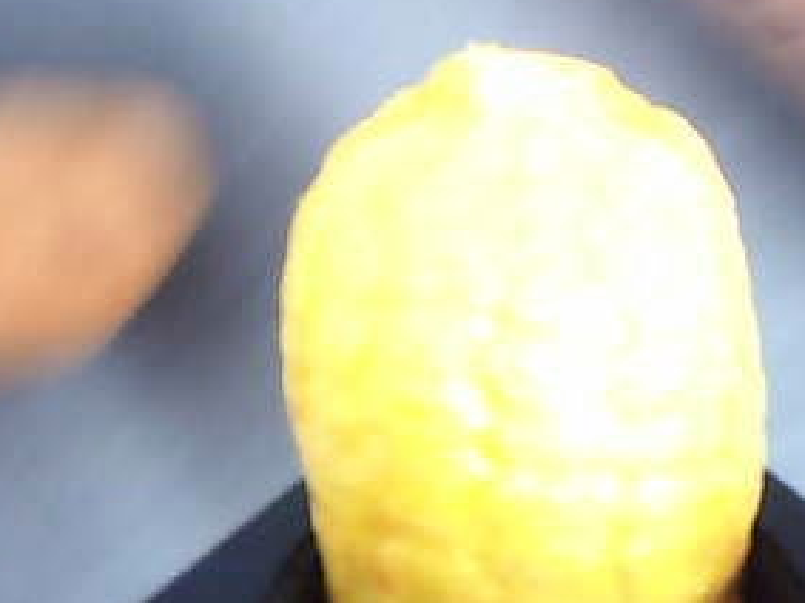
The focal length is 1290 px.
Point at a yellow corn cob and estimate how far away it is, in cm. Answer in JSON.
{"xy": [521, 402], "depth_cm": 10.5}
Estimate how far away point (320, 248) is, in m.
0.113
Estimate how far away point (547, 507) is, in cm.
10.8
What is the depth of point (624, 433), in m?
0.108
